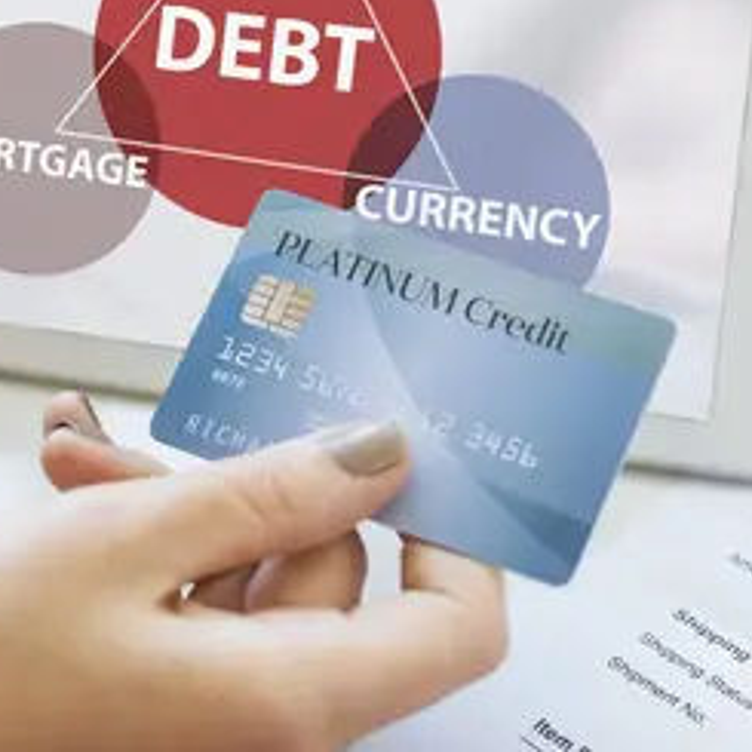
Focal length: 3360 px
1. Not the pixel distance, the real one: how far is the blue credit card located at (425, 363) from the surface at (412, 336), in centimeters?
Around 0.6 centimeters
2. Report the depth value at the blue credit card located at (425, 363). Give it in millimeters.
Around 651 millimeters
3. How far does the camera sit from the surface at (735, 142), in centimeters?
Around 69.1 centimeters
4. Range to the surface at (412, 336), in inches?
Around 25.8 inches
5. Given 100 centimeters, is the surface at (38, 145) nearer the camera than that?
Yes
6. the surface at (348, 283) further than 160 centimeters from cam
No
